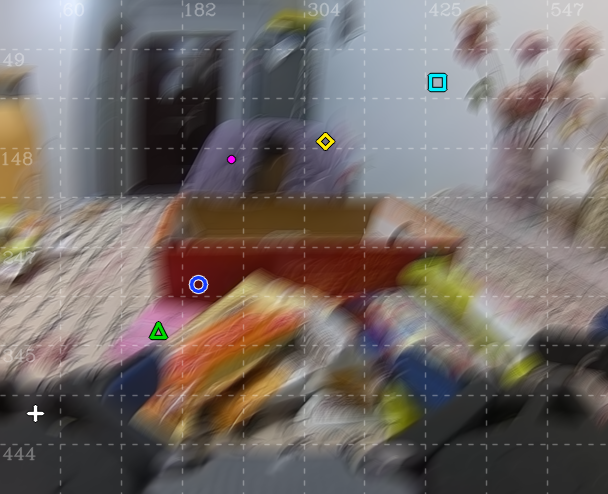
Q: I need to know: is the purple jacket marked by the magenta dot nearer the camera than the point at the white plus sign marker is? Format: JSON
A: {"answer": false}
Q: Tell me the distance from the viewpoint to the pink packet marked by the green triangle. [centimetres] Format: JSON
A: {"answer_cm": 27.4}
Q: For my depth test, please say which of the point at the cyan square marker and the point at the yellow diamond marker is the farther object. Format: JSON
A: {"answer": "point at the yellow diamond marker"}
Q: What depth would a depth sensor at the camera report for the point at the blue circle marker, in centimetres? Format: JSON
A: {"answer_cm": 33.9}
